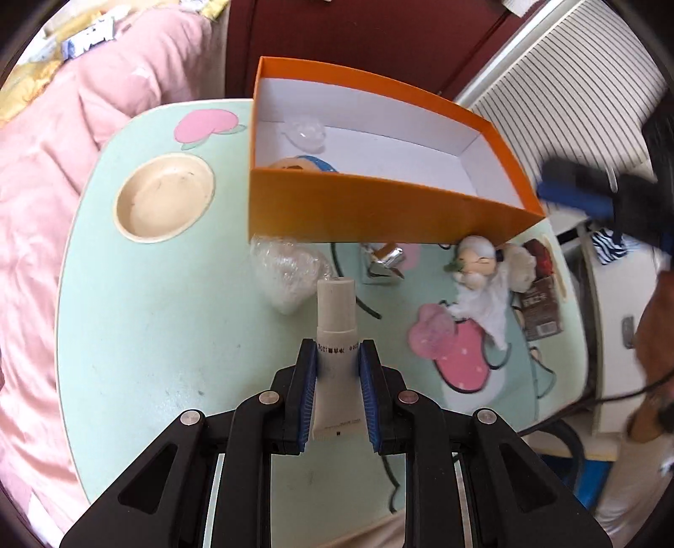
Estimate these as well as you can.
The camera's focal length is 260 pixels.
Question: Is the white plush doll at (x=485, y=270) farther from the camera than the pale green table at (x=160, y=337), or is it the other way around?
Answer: Farther: the white plush doll

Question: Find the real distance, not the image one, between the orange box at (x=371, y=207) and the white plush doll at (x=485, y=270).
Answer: Roughly 107 mm in a straight line.

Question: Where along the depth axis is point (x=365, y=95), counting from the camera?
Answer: 178 mm or so.

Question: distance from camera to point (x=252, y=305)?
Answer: 142 mm from the camera.

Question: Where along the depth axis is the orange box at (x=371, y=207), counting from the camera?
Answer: Somewhere near 130 mm.

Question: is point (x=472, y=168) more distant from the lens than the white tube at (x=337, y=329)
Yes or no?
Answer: Yes

